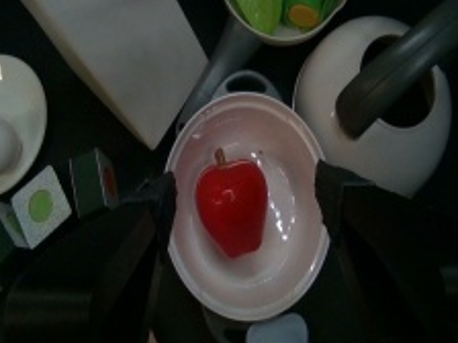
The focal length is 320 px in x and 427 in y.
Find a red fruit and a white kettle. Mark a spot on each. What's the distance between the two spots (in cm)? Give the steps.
Red fruit: pixel (232, 197), depth ≈ 22.1 cm
White kettle: pixel (375, 96), depth ≈ 18.6 cm
Offset in the image plane ≈ 9.6 cm
Depth offset = 22.1 - 18.6 = 3.5 cm
Straight-line distance = sqrt(offset in the image plane^2 + depth offset^2) = sqrt(9.6^2 + 3.5^2) = 10.2 cm
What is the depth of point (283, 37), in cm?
28.1
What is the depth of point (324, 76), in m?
0.244
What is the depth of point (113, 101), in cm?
22.4
